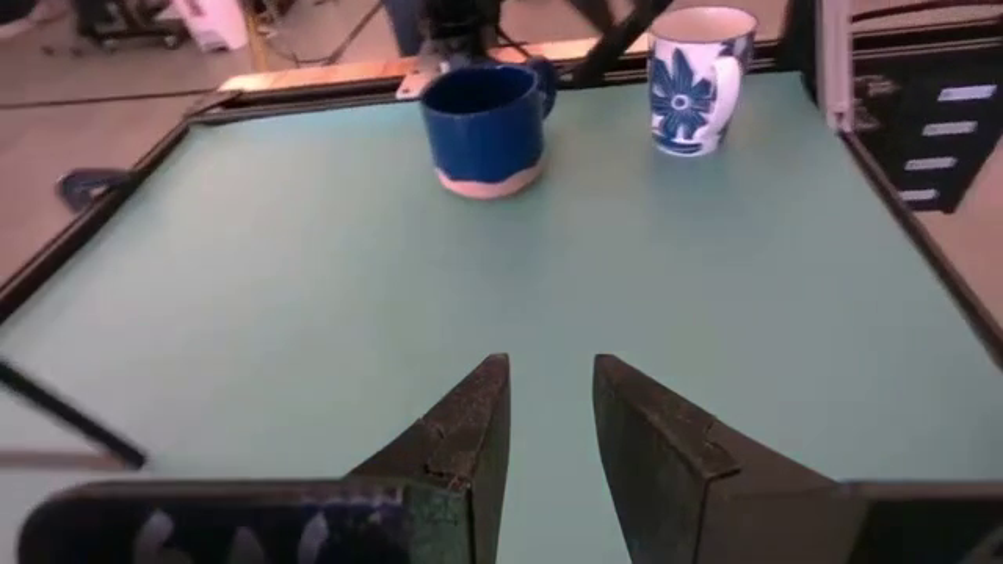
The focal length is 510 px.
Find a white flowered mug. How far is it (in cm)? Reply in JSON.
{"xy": [701, 33], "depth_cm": 41.6}
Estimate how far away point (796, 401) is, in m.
0.287
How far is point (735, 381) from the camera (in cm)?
30.1
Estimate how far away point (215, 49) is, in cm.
374.2
